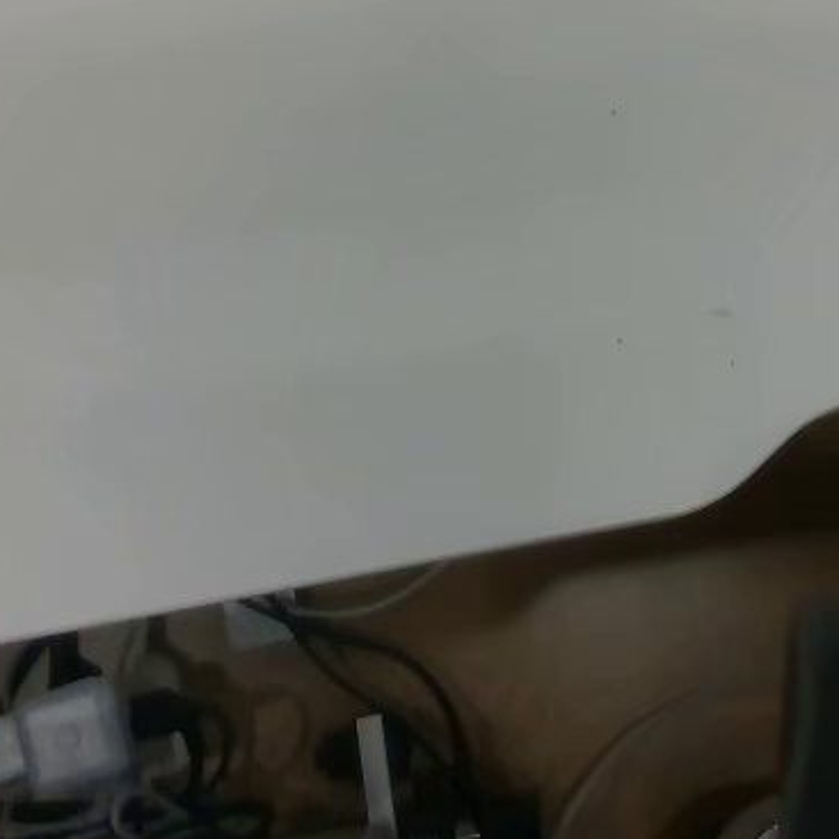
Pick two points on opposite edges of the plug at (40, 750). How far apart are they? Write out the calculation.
Actual span ≈ 8.0 cm
Edge pixels: (21, 704), (59, 795)
Span in the image = √((59 − 21)² + (795 − 704)²) = 99 px
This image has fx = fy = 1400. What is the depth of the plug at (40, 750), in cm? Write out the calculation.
Distance = focal length × actual span ÷ span in the image = 1400 × 8.0 ÷ 99 = 113.1 cm
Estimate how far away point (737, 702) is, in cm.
122.4
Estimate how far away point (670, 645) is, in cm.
123.0
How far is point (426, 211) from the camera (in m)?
0.451
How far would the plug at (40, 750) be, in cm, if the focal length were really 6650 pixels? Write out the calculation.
Distance = focal length × actual span ÷ span in the image = 6650 × 8.0 ÷ 99 = 537.4 cm
